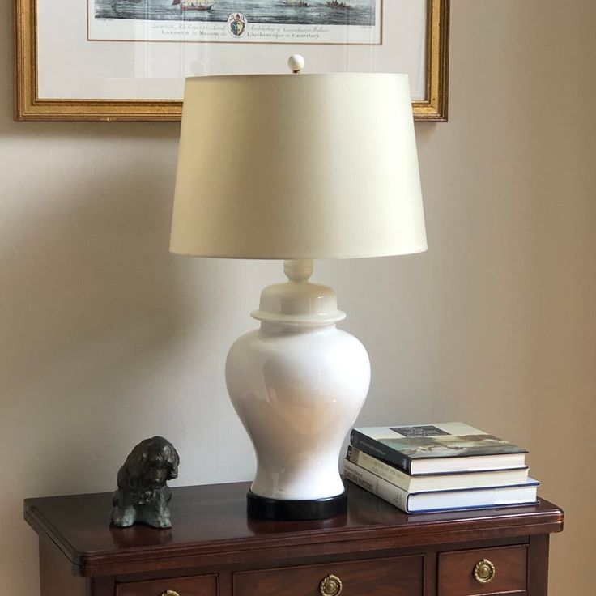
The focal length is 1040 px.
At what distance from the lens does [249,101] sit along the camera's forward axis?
1.43 m

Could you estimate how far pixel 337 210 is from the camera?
1.43 m

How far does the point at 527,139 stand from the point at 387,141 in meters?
0.56

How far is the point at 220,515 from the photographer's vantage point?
1.60m

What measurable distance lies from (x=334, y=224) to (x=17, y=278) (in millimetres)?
586

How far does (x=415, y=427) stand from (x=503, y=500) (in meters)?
0.23

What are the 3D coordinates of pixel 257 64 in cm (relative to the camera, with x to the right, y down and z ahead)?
(-7, -40, 177)

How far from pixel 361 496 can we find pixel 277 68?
0.74 m

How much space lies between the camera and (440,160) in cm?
190

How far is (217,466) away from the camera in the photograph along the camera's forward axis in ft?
6.05

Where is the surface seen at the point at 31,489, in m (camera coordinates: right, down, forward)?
(-0.45, 0.32, 1.75)

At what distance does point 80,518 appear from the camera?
1595mm

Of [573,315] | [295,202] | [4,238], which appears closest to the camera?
[295,202]

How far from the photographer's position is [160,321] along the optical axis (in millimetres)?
1790

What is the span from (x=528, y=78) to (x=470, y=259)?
1.15ft

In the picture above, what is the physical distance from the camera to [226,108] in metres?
1.44

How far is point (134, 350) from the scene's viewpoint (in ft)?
5.83

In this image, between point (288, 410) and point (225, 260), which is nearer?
point (288, 410)

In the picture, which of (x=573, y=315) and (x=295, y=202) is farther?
(x=573, y=315)

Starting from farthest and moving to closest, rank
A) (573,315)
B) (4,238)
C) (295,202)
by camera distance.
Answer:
(573,315), (4,238), (295,202)

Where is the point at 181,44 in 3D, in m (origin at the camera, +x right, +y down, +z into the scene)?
(-0.19, -0.42, 1.73)

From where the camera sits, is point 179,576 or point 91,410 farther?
point 91,410

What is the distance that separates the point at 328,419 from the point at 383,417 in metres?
0.40
